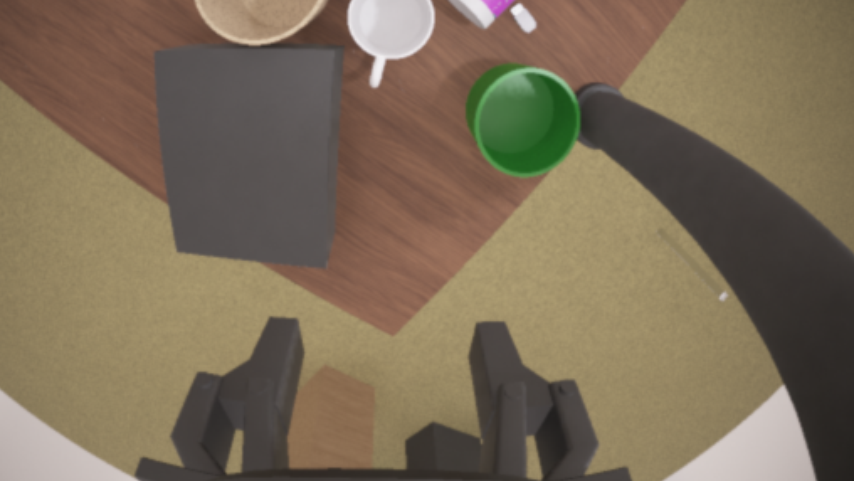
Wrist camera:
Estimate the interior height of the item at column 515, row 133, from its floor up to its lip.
68mm
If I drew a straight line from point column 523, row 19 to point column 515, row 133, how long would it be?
147mm
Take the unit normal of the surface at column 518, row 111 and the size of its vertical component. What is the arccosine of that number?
0 deg
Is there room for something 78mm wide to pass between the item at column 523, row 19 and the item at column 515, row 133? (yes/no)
no
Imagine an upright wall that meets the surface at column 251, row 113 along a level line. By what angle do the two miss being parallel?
90 deg
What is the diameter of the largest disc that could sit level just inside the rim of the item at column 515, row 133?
117mm
